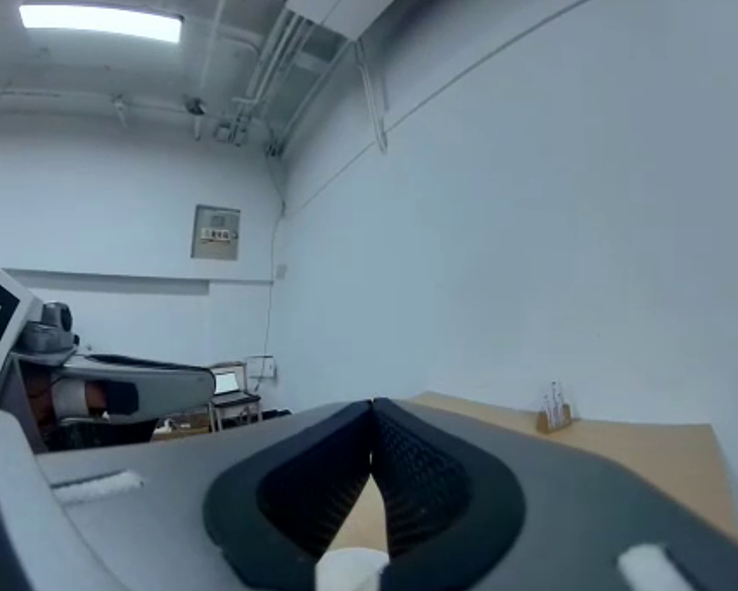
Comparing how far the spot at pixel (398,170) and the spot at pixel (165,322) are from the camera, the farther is the spot at pixel (165,322).
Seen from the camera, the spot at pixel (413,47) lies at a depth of 1.0 m.
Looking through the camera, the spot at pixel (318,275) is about 1.8 m away.
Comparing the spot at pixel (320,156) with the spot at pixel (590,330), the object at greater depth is the spot at pixel (320,156).
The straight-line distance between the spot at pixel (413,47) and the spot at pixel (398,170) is 0.7 m.
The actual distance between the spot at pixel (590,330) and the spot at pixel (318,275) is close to 1.5 m.
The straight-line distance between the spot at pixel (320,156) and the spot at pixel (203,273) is 1.4 m.
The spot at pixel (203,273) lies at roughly 2.0 m from the camera.
